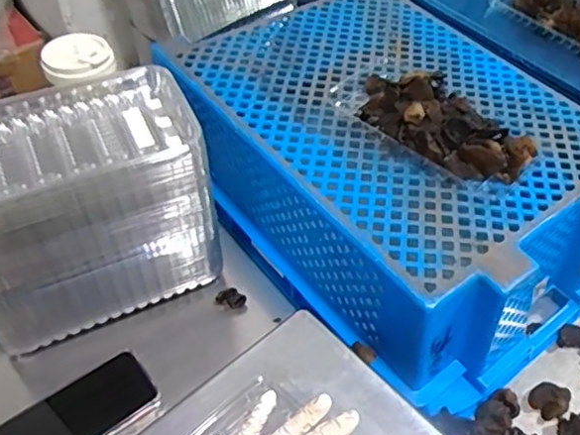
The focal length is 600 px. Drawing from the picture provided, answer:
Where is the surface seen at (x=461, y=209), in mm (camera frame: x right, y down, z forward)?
(174, -8, 590)

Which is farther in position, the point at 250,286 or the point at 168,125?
the point at 250,286

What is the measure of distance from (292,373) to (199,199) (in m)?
0.205

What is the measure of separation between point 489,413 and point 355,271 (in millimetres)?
207

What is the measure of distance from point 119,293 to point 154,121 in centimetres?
19.1

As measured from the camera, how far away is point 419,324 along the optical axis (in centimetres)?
53.4

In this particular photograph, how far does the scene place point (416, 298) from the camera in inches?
20.85

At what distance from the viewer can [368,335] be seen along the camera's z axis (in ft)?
2.066

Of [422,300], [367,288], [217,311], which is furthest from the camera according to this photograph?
[217,311]

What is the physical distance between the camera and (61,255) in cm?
60.5

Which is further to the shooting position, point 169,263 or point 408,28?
point 408,28

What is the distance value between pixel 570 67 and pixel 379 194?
40.4cm

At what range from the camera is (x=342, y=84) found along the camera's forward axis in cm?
73.5

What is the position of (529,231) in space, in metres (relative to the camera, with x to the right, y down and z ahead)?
(0.239, 0.014, 0.571)

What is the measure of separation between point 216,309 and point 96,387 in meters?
0.152

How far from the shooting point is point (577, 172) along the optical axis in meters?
0.625

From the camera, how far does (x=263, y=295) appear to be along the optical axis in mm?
745

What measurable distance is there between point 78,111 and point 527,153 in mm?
465

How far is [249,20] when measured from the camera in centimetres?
86.5

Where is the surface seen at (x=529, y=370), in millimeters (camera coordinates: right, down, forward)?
(273, 174, 657)

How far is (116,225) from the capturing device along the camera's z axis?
1.991 feet

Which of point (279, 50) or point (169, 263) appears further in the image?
point (279, 50)

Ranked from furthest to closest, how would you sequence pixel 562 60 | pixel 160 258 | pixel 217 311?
1. pixel 562 60
2. pixel 217 311
3. pixel 160 258
